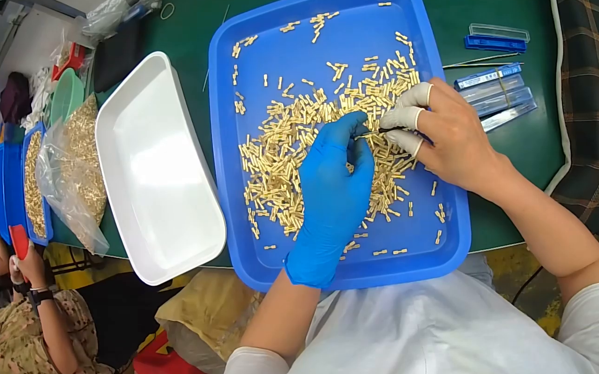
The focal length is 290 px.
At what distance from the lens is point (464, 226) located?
278 millimetres

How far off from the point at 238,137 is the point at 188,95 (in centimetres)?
12.8

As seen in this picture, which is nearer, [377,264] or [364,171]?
[364,171]

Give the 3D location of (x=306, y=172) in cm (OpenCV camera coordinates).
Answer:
(0.6, -1.3, 25.0)

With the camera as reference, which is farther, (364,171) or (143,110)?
(143,110)

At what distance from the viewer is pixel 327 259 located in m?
0.264

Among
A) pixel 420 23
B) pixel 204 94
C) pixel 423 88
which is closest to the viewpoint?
pixel 423 88

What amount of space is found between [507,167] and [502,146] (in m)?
0.093

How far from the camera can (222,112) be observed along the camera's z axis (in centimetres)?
37.4

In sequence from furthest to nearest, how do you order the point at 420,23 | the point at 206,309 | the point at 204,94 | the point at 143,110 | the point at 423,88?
the point at 206,309 > the point at 143,110 > the point at 204,94 > the point at 420,23 > the point at 423,88

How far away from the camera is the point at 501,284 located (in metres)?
0.978

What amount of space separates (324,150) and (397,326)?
17.8cm

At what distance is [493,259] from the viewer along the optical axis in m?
0.966

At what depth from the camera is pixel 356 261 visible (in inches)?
13.80

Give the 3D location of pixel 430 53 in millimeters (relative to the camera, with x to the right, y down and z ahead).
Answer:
(148, -156, 280)

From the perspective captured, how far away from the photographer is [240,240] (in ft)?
1.228

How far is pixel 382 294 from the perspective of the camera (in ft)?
0.960

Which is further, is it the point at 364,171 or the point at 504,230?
the point at 504,230

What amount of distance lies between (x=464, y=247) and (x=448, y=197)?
0.214ft

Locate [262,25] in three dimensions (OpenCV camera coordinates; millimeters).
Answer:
(-62, -233, 368)

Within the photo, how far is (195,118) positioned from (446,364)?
1.472 ft

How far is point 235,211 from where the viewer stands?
14.75 inches

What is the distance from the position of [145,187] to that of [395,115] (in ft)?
1.573
